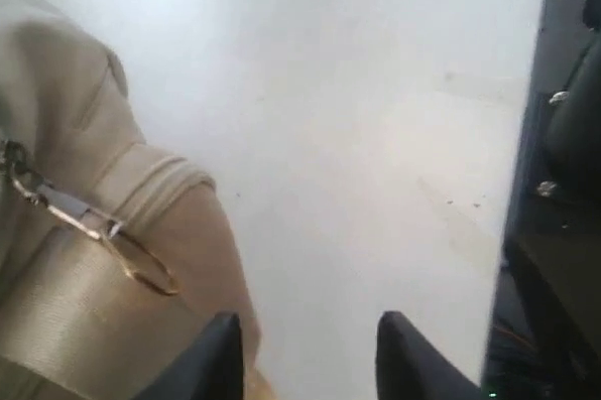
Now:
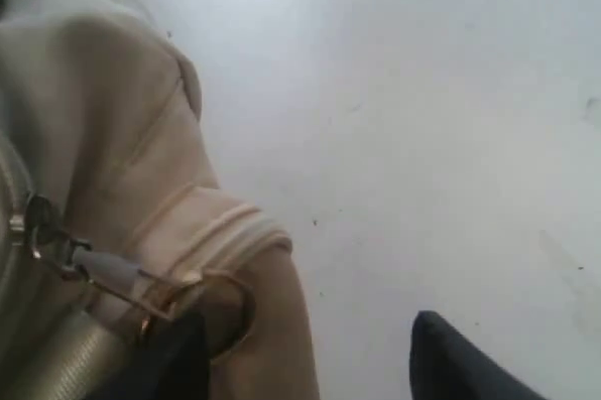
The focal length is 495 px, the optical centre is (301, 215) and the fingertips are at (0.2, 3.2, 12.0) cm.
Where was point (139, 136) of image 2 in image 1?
[84, 109]
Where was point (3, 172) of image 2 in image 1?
out of view
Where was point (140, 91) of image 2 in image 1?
[80, 75]
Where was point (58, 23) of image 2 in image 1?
[11, 27]
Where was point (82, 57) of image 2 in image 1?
[32, 52]
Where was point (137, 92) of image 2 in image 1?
[78, 76]
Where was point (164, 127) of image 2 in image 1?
[102, 101]
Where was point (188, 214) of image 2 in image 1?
[132, 162]
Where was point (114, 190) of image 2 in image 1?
[72, 148]
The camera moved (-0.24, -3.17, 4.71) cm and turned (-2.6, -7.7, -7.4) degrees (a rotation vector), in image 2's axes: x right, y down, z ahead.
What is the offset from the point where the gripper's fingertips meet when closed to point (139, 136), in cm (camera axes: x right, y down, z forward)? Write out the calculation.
Same point in image 1: (84, 109)
Lens distortion: small
Without the rotation = (84, 109) rotated by (2.6, 7.7, 7.4) degrees = (173, 69)
Parallax in y = 69 - 136 = -67 px
Pixels from centre = 69 - 215 = -146 px
Depth = (focal length * move down - pixels from centre * move ahead) / parallax = (495 * (-3.17) - (-146) * 4.71) / (-67) = (-1569.15 - (-687.66)) / (-67) = -881.49 / (-67) = 13.2 cm
Right of the camera = (x - centre x) * depth / focal length = (139 - 301) * 13.2 / 495 = -4.3 cm
Down from the camera = (y - centre y) * depth / focal length = (136 - 215) * 13.2 / 495 = -2.1 cm
Offset = (right, down, depth) - fingertips = (-4.3, -2.1, 13.2) - (0.2, 3.2, 12.0) = (-4.5, -5.3, 1.2) cm
Would closing now pinch that exact spot? no
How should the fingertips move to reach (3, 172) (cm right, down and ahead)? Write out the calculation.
Same point in image 1: out of view, so can't triangulate
Depth ≈ 10.2 cm
Right of the camera = (x - centre x) * depth / focal length = (3 - 301) * 10.2 / 495 = -6.1 cm
Down from the camera = (y - centre y) * depth / focal length = (172 - 215) * 10.2 / 495 = -0.9 cm
Offset = (right, down, depth) - fingertips = (-6.1, -0.9, 10.2) - (0.2, 3.2, 12.0) = (-6.3, -4.1, -1.8) cm
Would closing now pinch that exact spot? no
